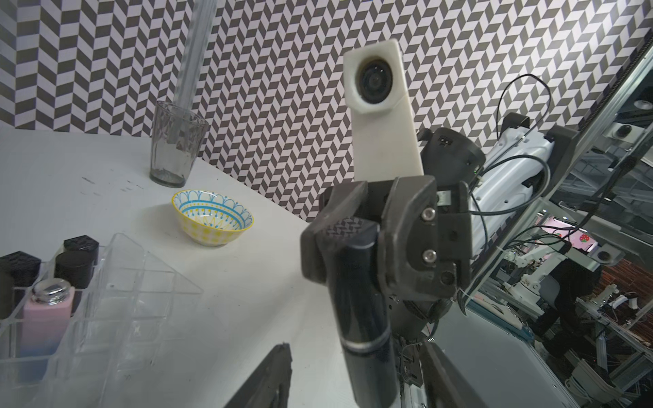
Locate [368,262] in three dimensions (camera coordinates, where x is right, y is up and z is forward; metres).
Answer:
(0.008, -0.014, 0.078)

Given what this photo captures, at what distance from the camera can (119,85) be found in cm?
52.2

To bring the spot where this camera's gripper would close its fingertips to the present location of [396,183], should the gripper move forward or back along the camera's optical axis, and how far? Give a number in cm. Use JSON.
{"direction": "forward", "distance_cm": 2.6}

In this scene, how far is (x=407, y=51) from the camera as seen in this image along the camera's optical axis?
590mm

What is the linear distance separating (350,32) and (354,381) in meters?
0.722

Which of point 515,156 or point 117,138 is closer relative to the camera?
point 515,156

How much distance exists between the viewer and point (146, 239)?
0.341 m

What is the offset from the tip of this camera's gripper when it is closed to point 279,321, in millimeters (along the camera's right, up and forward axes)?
(-99, -91, 243)

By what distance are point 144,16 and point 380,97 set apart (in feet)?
2.271

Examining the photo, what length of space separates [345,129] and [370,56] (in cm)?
55.7

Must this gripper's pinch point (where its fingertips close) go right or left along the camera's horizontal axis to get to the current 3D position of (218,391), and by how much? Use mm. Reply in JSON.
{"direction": "left", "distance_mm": 130}

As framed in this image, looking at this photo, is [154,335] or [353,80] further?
[154,335]

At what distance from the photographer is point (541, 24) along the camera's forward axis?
54.3 cm

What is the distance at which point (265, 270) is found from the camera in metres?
0.414

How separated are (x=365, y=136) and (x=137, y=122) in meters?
0.727

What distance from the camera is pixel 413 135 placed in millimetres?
144

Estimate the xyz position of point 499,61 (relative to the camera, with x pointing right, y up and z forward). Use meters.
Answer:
(0.381, 0.373, 0.575)

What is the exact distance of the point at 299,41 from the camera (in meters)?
0.614

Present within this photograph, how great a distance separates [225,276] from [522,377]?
2.256 ft

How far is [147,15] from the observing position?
51.3 cm

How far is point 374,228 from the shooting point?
88mm

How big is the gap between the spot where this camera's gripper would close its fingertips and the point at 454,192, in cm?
11.2

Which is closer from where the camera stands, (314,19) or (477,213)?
(477,213)

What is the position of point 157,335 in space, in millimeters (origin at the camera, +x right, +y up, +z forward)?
(-203, -116, 244)

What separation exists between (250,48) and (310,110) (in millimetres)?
220

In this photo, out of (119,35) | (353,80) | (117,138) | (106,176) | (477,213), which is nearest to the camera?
(353,80)

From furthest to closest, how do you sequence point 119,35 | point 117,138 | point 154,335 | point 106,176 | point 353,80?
point 117,138
point 119,35
point 106,176
point 154,335
point 353,80
